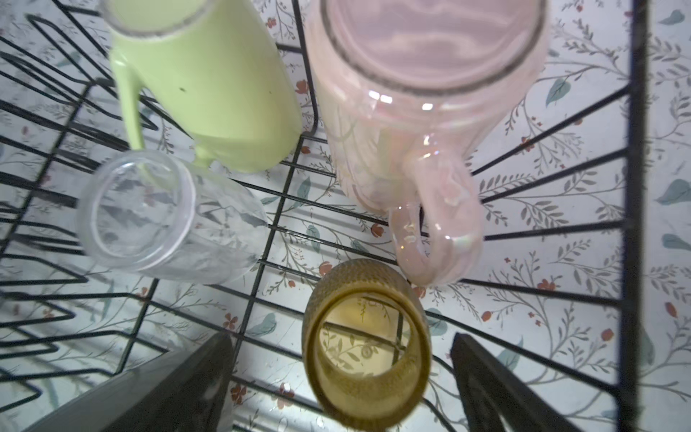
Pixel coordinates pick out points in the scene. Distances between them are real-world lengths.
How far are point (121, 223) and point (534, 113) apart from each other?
0.316 meters

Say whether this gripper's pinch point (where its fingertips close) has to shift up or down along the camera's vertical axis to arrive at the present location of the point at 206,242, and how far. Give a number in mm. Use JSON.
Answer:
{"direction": "up", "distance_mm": 35}

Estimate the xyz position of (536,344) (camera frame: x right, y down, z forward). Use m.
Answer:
(0.145, 0.093, 0.181)

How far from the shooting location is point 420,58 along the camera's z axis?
0.252ft

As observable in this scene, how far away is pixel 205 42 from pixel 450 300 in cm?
21.9

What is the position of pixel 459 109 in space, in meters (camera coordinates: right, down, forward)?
(0.037, -0.030, 0.076)

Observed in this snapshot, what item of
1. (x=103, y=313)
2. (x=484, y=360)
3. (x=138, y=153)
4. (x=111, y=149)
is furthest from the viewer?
(x=111, y=149)

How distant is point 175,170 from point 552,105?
30.3 cm

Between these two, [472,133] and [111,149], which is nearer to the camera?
[472,133]

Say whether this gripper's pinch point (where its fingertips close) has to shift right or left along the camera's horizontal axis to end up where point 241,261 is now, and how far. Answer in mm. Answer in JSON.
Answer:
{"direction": "left", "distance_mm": 73}

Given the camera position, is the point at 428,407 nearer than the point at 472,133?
No

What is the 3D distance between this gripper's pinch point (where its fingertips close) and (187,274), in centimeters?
10.2

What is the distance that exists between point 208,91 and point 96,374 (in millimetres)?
241

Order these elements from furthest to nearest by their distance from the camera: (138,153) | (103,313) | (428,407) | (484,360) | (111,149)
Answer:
(111,149)
(103,313)
(428,407)
(138,153)
(484,360)

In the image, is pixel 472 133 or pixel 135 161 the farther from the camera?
pixel 135 161

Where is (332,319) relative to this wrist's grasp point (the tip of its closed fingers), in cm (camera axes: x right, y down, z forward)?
(-0.9, 3.1, 10.0)

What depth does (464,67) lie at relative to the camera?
0.247 ft

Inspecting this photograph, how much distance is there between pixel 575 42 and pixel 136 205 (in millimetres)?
380

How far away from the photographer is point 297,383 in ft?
0.615

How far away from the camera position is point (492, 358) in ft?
0.258

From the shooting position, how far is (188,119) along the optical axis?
140 mm

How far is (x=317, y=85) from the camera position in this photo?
0.089 meters

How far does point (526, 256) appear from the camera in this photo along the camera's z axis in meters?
0.195

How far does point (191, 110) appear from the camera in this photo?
0.438 feet

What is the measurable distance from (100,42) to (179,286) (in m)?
0.288

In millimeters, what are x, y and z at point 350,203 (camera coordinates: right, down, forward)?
(7, -7, 215)

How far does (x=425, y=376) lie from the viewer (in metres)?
0.094
